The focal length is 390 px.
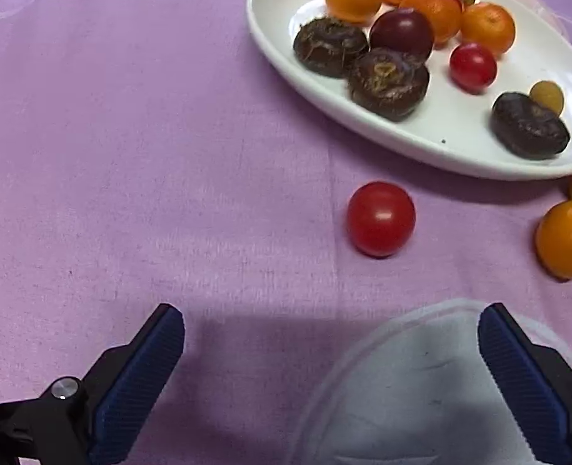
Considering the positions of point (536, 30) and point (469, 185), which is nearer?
point (469, 185)

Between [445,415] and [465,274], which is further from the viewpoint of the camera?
[465,274]

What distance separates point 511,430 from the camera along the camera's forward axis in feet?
0.403

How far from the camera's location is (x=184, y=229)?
0.159 m

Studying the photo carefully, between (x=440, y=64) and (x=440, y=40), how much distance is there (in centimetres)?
1.7

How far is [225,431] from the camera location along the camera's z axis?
4.84 inches

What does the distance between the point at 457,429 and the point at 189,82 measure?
0.216 m

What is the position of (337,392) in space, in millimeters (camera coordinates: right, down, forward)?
(17, 59, 132)

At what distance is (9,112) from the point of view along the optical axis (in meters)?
0.184

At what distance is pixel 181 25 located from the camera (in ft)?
0.749

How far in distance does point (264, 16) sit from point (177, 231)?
137mm

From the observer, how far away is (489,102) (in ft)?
0.681

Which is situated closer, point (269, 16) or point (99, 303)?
point (99, 303)

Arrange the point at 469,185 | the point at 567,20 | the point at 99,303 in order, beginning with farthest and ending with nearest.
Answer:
the point at 567,20 → the point at 469,185 → the point at 99,303

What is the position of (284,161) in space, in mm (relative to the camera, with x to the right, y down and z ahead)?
(-1, -33, 179)

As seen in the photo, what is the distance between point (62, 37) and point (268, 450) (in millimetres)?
284

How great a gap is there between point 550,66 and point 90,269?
33.9 cm

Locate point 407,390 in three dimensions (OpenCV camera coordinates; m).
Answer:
(0.044, 0.061, 0.132)

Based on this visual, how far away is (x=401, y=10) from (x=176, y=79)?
0.136 metres

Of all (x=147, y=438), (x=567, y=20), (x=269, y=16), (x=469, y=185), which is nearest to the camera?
(x=147, y=438)

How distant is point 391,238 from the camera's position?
14.5cm

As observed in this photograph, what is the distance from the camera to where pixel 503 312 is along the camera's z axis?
0.098 m

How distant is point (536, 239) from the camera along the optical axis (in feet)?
0.526
